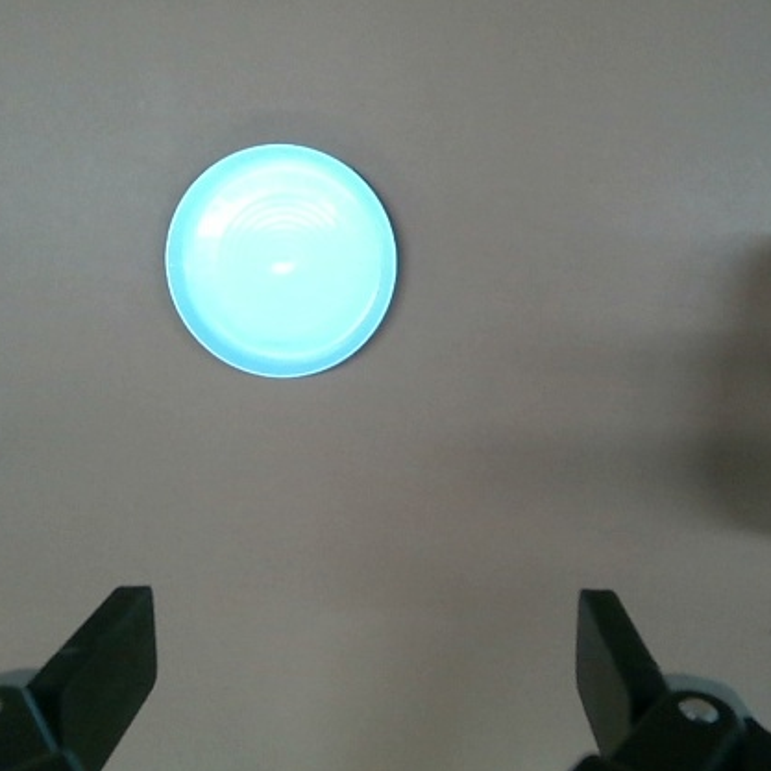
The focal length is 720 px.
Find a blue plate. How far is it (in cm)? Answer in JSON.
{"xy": [280, 241], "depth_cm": 57.9}
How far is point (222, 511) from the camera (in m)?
0.617
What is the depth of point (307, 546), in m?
0.621
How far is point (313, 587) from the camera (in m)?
0.626
